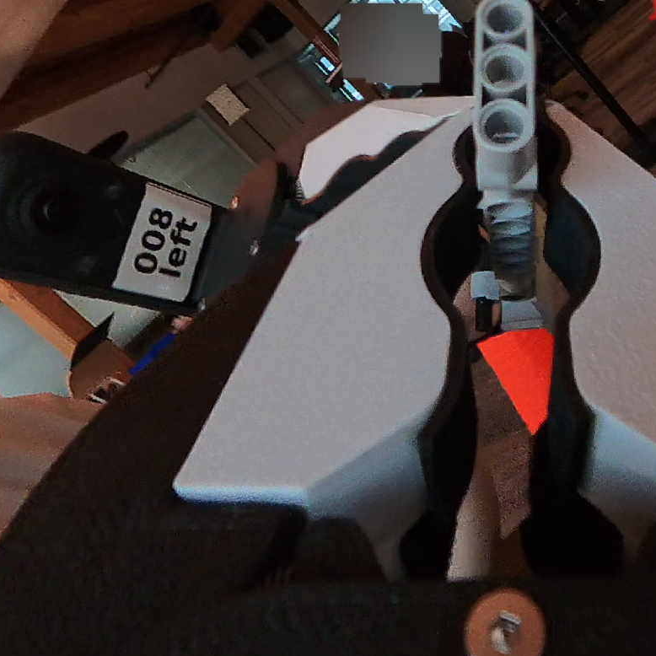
Camera-to-pixel column 431, row 272 range? Use centimeters. Round it. Just the number. -> 9
Looking at this photo, what's the depth of the grey building-brick assembly @ column 503, row 79? Use centimeters. Round it. Just the number. -> 8
How far is pixel column 56, row 613 to the grey building-brick assembly @ column 503, row 79? Use centimeters. Round it. Just the number. -> 7
Which is further off, pixel column 593, row 255 or pixel column 201, row 614? -> pixel column 593, row 255
